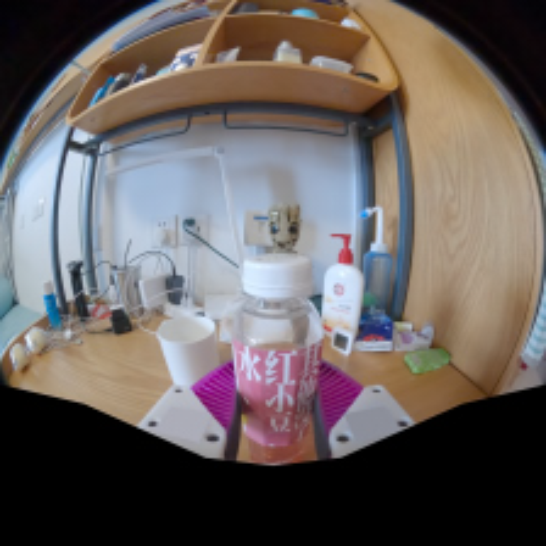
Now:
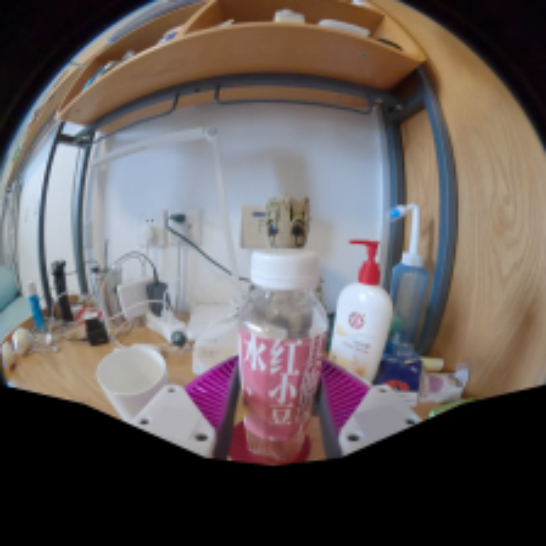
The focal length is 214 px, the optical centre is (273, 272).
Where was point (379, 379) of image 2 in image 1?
[359, 335]
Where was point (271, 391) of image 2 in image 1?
moved
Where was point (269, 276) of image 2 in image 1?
moved
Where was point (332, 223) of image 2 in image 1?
[315, 222]
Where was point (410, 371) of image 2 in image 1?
[384, 329]
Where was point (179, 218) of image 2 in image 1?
[190, 222]
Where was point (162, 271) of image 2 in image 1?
[174, 268]
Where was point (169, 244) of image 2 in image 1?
[180, 245]
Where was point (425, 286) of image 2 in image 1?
[390, 267]
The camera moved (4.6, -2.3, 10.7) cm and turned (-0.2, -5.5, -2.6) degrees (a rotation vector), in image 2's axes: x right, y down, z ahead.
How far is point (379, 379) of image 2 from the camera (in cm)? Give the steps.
In image 1: (359, 335)
Lens distortion: too large to triangulate
Depth ≈ 24.1 cm
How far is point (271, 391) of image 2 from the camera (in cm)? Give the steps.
In image 1: it moved, so can't triangulate
Depth ≈ 10.5 cm
